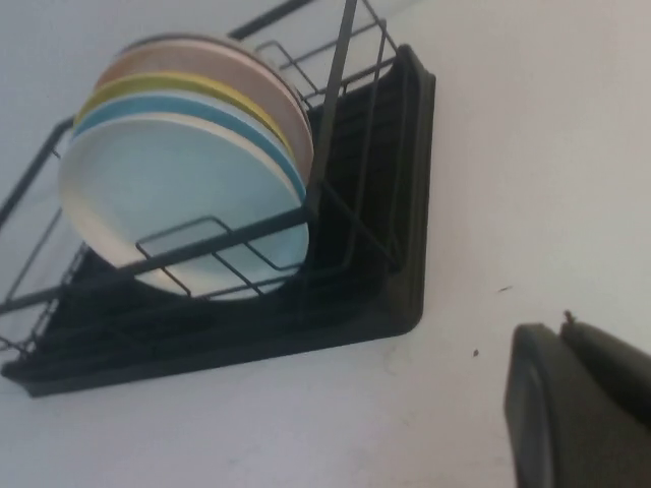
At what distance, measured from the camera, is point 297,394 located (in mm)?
432

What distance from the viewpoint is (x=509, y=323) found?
374mm

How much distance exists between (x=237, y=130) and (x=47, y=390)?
357 millimetres

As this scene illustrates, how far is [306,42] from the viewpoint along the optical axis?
0.742 metres

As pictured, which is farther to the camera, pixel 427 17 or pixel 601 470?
pixel 427 17

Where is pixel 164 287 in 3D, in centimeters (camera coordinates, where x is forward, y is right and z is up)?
(51.1, -12.7, -3.0)

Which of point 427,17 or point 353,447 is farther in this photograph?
point 427,17

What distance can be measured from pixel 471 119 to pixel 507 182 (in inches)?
3.68

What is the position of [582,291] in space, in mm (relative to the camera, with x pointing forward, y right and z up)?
(361, 154, -24)

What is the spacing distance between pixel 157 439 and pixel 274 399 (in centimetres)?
11.1

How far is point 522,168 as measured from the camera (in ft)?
1.476

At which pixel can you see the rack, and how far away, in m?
(396, 203), 0.452 m

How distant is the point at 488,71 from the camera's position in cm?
54.8

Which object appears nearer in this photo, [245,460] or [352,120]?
[245,460]

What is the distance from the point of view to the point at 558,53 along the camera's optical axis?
509 millimetres

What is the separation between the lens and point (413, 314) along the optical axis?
40.8 cm

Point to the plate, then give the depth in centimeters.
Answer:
(172,193), 45.1 centimeters

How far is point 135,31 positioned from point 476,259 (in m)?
0.552

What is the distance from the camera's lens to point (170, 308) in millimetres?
518
